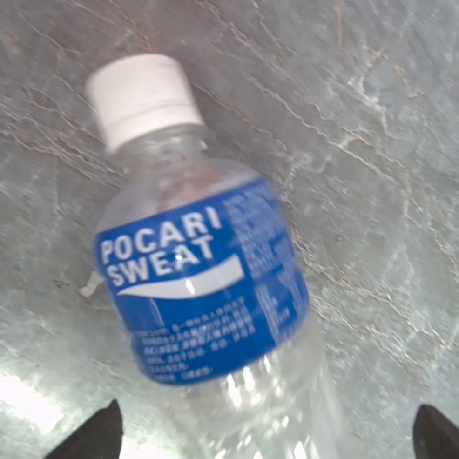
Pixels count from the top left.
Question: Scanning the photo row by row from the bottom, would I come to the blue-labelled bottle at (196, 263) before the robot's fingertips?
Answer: No.

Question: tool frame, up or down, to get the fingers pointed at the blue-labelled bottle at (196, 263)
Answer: up

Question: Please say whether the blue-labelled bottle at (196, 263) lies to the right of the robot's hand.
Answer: No.

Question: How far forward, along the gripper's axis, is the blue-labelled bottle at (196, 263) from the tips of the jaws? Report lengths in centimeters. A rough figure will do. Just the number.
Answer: 1

